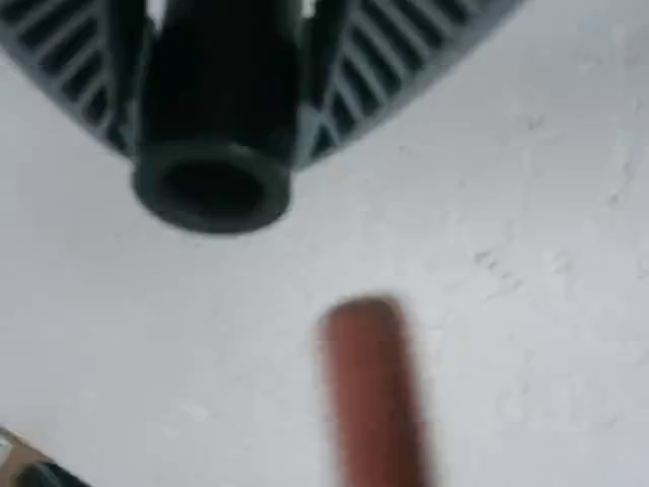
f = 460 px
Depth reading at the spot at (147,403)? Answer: 21.5cm
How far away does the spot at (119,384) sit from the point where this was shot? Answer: 22.1cm
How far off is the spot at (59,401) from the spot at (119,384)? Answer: 2.8cm
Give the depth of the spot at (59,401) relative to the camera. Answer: 21.6cm
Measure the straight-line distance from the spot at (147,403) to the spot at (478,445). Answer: 15.2cm
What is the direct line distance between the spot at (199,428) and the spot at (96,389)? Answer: 5.6cm
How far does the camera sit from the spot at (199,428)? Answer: 20.8cm
